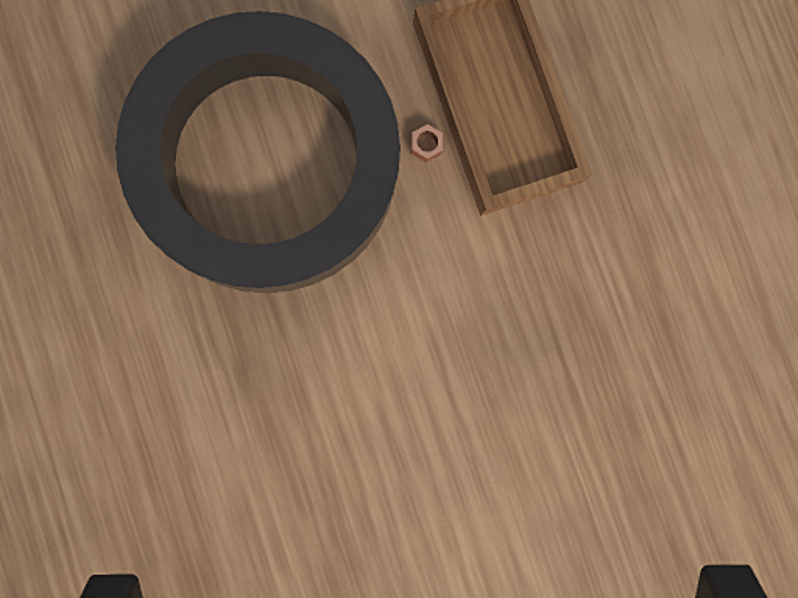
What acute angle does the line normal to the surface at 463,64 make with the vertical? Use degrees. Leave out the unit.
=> 0
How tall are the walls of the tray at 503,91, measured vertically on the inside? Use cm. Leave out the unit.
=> 0.9
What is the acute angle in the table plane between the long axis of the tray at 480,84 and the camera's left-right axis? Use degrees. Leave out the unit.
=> 71
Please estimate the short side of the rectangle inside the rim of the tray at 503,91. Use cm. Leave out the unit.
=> 3.8
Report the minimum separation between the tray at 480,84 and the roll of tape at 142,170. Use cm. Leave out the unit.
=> 2.4
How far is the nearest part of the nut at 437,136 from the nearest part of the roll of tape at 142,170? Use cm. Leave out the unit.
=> 0.6
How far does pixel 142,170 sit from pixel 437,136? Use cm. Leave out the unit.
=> 11.9
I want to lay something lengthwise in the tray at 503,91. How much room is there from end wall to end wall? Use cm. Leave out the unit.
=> 8.0
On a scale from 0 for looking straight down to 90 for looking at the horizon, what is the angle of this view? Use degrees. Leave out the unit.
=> 6
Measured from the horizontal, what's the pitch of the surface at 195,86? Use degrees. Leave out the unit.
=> 89
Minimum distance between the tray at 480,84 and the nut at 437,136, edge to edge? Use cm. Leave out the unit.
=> 0.5
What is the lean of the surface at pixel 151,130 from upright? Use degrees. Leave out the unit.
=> 90
